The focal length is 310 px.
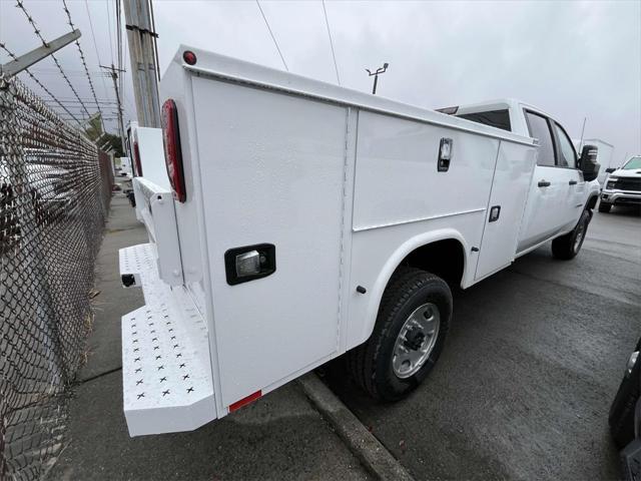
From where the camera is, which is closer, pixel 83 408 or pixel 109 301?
pixel 83 408

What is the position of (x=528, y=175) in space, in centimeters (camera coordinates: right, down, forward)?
(204, -63, 299)

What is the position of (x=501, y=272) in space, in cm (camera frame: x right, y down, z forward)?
(288, 50, 486)

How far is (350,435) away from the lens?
180 centimetres

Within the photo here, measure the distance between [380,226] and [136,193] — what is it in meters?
2.17

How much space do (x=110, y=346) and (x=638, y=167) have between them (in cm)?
1678

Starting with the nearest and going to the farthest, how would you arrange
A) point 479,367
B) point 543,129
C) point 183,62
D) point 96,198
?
1. point 183,62
2. point 479,367
3. point 543,129
4. point 96,198

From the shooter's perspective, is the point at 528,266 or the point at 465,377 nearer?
the point at 465,377

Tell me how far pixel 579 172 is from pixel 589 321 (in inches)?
87.0

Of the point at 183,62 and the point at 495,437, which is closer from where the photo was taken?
the point at 183,62

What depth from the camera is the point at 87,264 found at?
399cm

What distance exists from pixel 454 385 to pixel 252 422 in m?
1.50

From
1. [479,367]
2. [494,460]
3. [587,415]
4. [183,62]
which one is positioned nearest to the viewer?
[183,62]

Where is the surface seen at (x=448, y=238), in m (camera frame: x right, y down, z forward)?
(0.90, -0.01, 2.16)

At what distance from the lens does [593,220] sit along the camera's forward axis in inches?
412

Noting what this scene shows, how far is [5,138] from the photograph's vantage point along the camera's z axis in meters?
1.72

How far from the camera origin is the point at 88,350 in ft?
8.70

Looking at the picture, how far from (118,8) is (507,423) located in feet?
30.4

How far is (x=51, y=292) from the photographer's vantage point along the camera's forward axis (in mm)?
2301

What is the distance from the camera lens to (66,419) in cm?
194

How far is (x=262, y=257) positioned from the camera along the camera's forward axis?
3.78 feet

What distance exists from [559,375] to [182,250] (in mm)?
2980

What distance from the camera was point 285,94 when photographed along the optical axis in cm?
109
